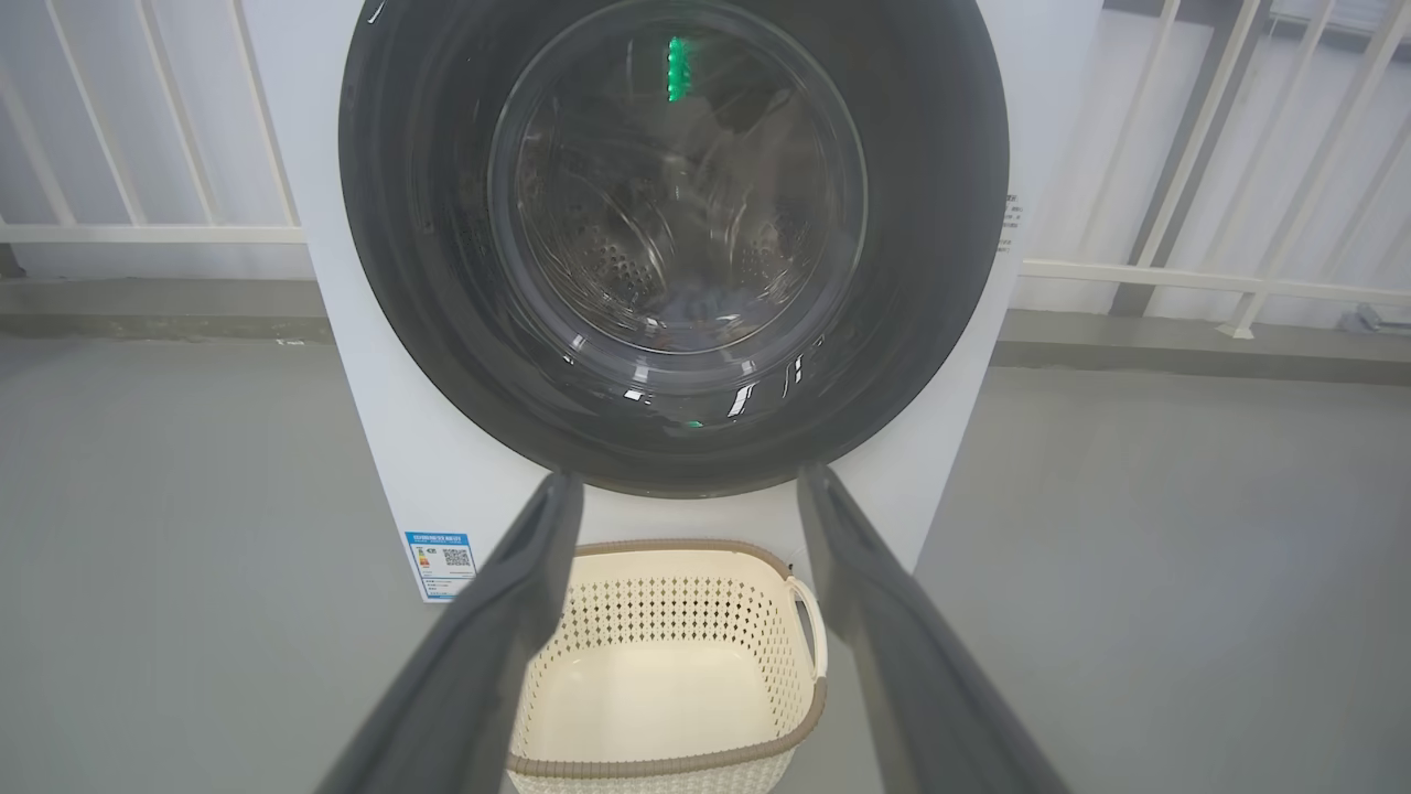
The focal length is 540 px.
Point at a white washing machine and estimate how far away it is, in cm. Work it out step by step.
Position in the image: (664, 205)
Edges: (324, 300), (1006, 300)
Size in the image = 1006 - 324 = 682 px
Physical size ≈ 55.4 cm
Depth = focal length * physical size / size in the image = 540 * 55.4 / 682 = 43.9 cm
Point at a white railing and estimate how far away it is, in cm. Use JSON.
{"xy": [203, 235], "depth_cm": 96.3}
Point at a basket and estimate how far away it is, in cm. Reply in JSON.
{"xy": [674, 676], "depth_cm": 55.7}
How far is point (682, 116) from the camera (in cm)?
39.3
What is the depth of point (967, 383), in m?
0.484
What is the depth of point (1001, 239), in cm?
42.3
